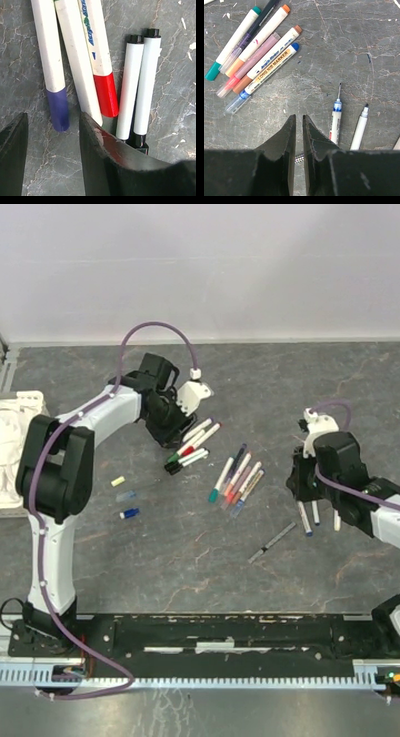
| the purple cap at pixel (x=57, y=107) camera depth | 5.7 in. |
| Euclidean the purple cap at pixel (x=57, y=107)–the red cap at pixel (x=106, y=93) | 1.3 in. |
| depth to the red cap at pixel (x=106, y=93) | 5.7 in. |
| true distance the point at (x=62, y=143) to the point at (x=76, y=126) | 0.7 in. |
